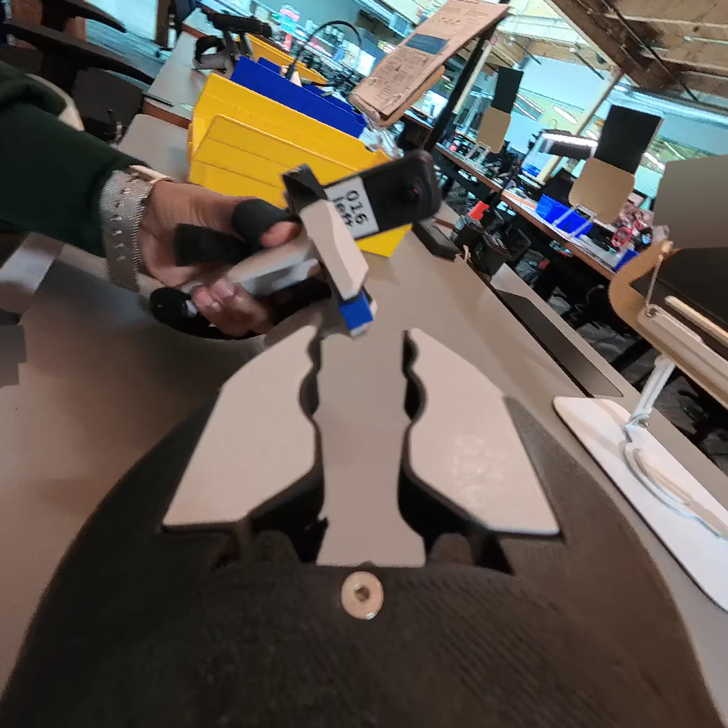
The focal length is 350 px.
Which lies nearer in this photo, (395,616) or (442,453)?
(395,616)

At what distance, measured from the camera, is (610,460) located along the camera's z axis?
37.9cm

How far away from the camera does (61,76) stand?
71.0 cm

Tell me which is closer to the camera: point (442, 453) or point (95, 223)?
point (442, 453)

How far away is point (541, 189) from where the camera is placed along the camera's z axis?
325.6cm

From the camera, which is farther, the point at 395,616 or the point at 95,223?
the point at 95,223

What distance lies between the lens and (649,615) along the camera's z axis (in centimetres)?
5.4

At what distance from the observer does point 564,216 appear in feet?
6.30

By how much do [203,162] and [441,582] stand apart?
435 millimetres

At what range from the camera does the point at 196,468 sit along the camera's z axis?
0.242ft

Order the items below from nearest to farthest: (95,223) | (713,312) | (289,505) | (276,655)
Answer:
(276,655) → (289,505) → (95,223) → (713,312)

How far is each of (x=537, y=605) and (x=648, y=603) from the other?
0.02 meters

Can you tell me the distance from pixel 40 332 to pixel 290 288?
153 millimetres

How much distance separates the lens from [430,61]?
1004mm

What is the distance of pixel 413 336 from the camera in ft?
0.40

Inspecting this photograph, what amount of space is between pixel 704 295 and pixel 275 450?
40.6 cm

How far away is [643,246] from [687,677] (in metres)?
2.47

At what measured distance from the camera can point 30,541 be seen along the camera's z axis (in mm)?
147

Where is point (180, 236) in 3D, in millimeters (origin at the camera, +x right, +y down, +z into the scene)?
(-100, -70, 189)

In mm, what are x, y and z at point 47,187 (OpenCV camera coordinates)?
(-190, -107, 207)

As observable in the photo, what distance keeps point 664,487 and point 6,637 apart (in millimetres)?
498

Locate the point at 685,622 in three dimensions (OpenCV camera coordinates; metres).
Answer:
(0.236, 0.189, 0.267)

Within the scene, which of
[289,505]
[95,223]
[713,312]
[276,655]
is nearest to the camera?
[276,655]
